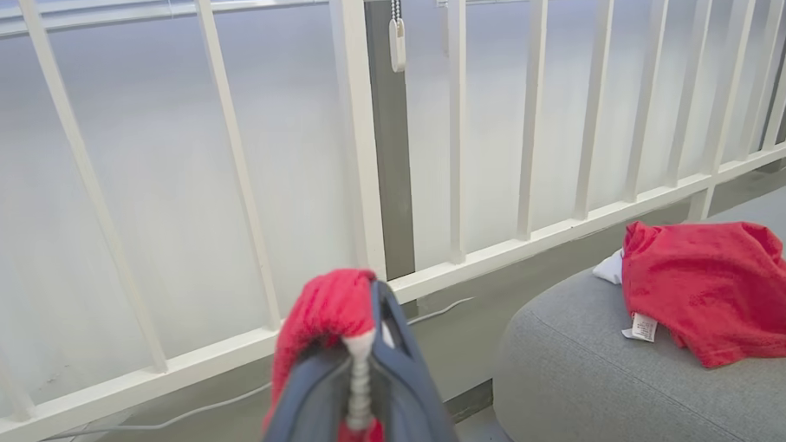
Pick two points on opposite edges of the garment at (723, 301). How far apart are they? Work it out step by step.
Physical span ≈ 15.5 cm
Edges: (723, 366), (724, 223)
Span in pixels = √((724 - 723)² + (366 - 223)²) = 143 px
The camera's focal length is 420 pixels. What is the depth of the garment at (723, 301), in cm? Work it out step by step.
Depth = focal length · physical span / span in pixels = 420 · 15.5 / 143 = 45.5 cm
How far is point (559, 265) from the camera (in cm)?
118.9
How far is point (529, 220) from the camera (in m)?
0.922
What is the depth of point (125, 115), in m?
0.727
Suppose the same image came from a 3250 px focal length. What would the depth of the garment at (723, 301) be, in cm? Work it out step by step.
Depth = focal length · physical span / span in pixels = 3250 · 15.5 / 143 = 352.3 cm
